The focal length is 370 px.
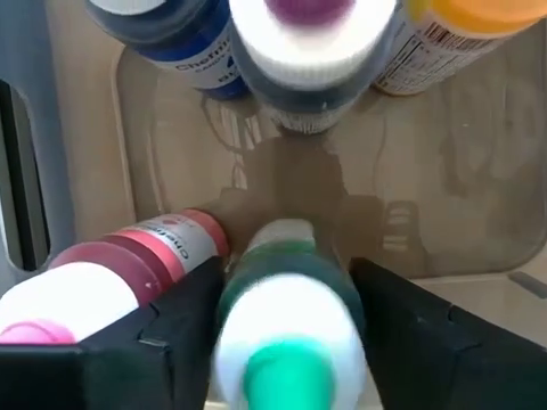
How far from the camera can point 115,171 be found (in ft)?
0.546

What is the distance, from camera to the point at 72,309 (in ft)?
0.247

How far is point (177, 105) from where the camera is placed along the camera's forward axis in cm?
16.2

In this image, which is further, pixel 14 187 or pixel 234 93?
pixel 14 187

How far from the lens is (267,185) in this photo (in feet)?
0.534

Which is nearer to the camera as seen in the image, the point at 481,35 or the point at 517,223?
the point at 481,35

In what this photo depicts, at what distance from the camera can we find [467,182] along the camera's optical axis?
0.157m

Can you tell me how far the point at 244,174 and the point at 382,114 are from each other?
63mm

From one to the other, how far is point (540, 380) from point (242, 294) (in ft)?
0.149

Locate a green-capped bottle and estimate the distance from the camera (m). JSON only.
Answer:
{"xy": [282, 330], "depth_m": 0.062}

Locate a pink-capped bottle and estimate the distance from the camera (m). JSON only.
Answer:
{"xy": [112, 284], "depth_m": 0.087}

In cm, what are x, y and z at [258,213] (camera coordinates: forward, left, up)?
(16.4, 0.7, -0.4)

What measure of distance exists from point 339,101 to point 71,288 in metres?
0.072

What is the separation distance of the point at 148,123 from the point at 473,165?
140mm

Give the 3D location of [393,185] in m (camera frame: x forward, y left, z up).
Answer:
(0.159, -0.050, 0.008)

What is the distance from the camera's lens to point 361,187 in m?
0.160

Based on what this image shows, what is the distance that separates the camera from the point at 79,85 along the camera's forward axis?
16.3cm

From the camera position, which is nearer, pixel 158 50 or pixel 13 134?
pixel 158 50

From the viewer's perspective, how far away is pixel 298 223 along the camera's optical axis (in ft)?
0.489
